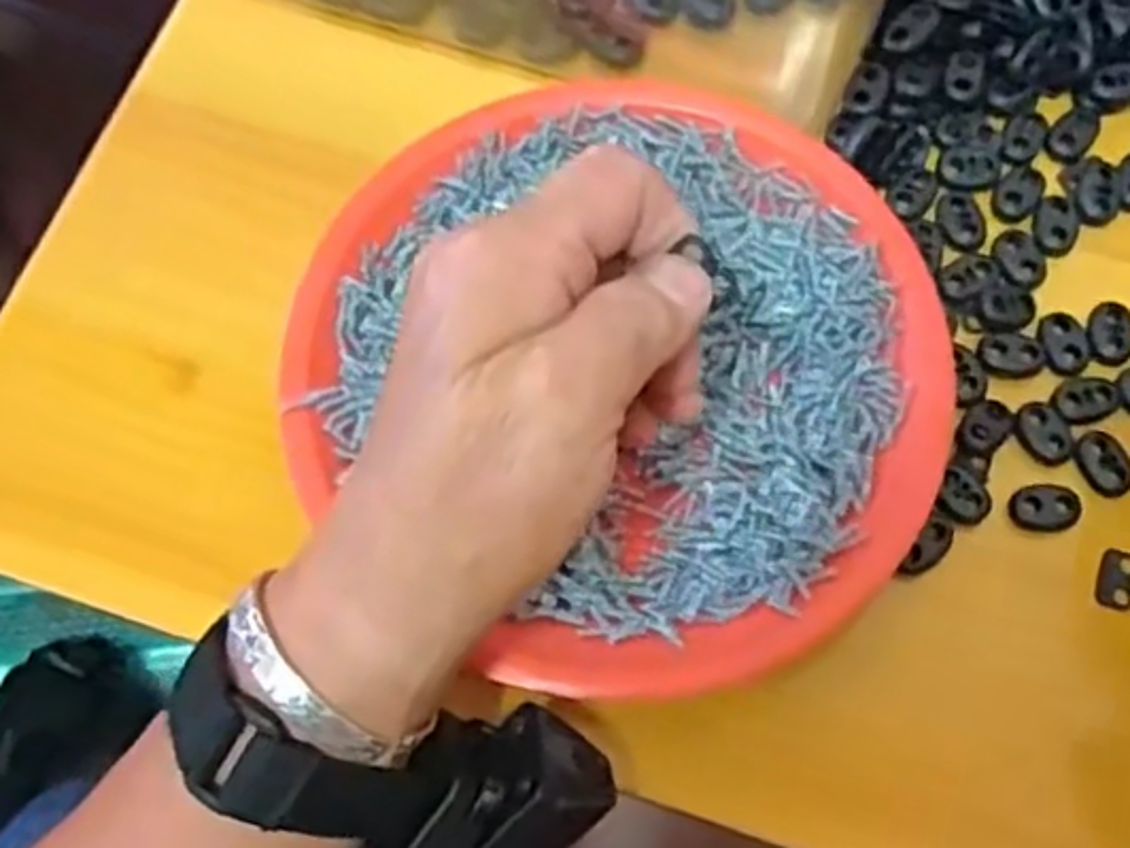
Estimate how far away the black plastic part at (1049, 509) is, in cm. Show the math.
Edge pixels: (1007, 509), (1082, 509)
Physical span ≈ 2.3 cm
Apparent span = 1082 − 1007 = 75 px
Focal length ≈ 1180 px
Depth = focal length × physical span ÷ apparent span = 1180 × 2.3 ÷ 75 = 36.2 cm
